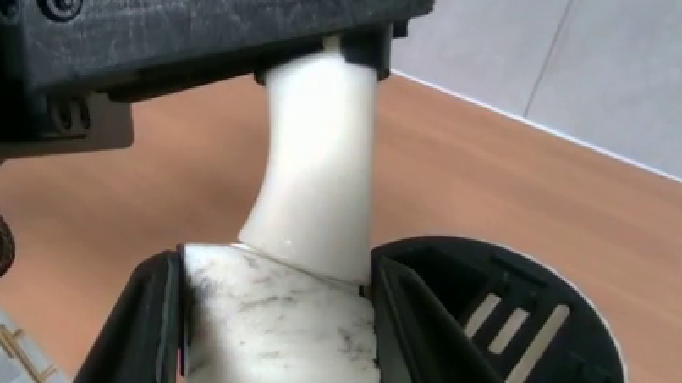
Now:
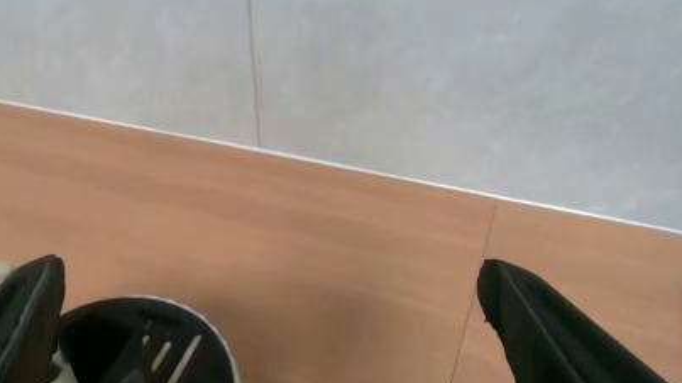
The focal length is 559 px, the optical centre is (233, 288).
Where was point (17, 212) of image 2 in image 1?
[245, 131]
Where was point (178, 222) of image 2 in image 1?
[420, 178]
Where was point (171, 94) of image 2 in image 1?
[445, 37]
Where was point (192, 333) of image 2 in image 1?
[557, 300]
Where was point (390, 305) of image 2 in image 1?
[671, 329]
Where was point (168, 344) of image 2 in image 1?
[523, 312]
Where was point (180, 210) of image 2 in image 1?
[424, 166]
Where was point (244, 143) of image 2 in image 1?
[512, 108]
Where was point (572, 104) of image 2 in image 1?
out of view
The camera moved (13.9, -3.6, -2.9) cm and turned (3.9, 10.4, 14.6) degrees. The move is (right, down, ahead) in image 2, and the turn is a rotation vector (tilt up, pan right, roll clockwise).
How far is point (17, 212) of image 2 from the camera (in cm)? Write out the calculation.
In image 1: (245, 131)
Lens distortion: small
Corrected for the turn = (245, 131) rotated by (-3.9, -10.4, -14.6) degrees = (109, 183)
Shift in x = 109 - 17 = 92 px
Pixels from centre = 109 - 233 = -124 px
Depth = (focal length * move right - pixels from centre * move ahead) / shift = (559 * 13.9 - (-124) * (-2.9)) / 92 = (7770.1 - 359.6) / 92 = 7410.5 / 92 = 80.5 cm
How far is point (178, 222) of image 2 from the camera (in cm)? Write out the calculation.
In image 1: (420, 178)
Lens distortion: small
Corrected for the turn = (420, 178) rotated by (-3.9, -10.4, -14.6) degrees = (285, 191)
Shift in x = 285 - 178 = 107 px
Pixels from centre = 285 - 233 = 52 px
Depth = (focal length * move right - pixels from centre * move ahead) / shift = (559 * 13.9 - 52 * (-2.9)) / 107 = (7770.1 - (-150.8)) / 107 = 7920.9 / 107 = 74.0 cm
